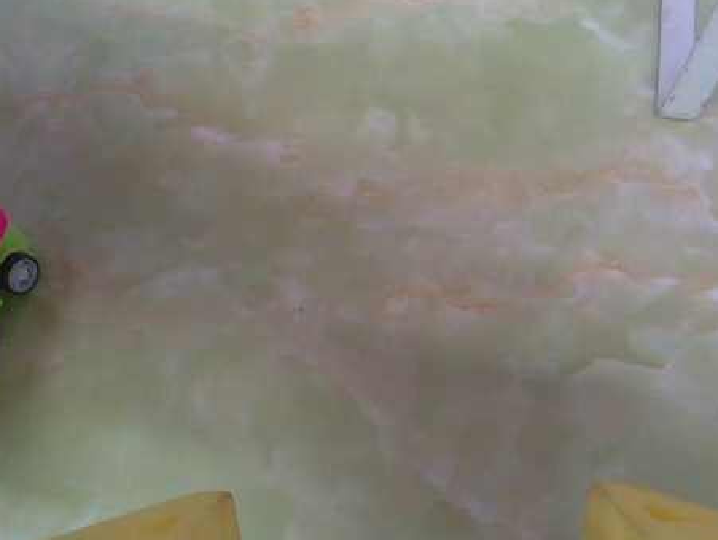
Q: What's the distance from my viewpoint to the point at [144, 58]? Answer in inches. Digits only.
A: 9.3
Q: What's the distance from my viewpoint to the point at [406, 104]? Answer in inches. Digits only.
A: 8.5
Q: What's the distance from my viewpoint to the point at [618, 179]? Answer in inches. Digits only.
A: 7.7
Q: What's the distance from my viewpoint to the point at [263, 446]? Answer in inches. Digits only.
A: 7.0
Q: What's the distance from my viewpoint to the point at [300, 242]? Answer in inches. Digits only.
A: 7.9
